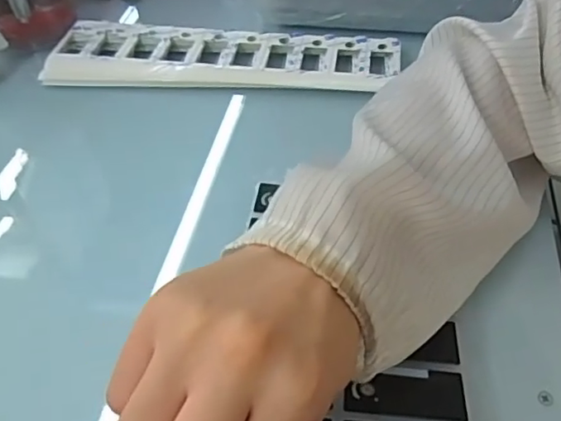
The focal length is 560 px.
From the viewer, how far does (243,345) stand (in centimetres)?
17.9

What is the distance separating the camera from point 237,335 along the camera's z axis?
181mm

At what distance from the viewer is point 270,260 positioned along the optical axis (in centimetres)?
22.6

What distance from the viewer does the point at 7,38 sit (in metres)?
0.502

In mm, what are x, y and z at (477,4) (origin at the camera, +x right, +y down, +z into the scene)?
(174, -183, 469)

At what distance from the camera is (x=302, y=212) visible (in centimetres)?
23.8

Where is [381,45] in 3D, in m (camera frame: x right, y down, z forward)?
(0.089, -0.144, 0.479)

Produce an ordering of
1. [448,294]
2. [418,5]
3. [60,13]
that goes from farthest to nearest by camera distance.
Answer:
[60,13] → [418,5] → [448,294]

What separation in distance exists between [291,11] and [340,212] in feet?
1.098

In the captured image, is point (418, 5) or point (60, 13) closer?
point (418, 5)

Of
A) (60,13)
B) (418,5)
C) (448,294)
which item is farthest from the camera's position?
(60,13)

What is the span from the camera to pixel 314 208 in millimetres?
236

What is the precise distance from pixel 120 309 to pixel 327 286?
1146 mm

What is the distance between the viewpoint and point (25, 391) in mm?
1197

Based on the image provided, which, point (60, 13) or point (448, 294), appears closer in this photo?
point (448, 294)

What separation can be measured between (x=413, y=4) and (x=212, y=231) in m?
0.728

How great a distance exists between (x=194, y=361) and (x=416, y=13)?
40.3 cm

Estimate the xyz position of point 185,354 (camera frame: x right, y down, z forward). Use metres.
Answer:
(-0.029, 0.045, 0.188)

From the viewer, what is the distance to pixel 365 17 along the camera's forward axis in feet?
1.630

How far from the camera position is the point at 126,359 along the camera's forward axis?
20.5 cm

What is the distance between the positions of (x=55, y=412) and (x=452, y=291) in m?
1.127

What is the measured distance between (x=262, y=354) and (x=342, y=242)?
64mm
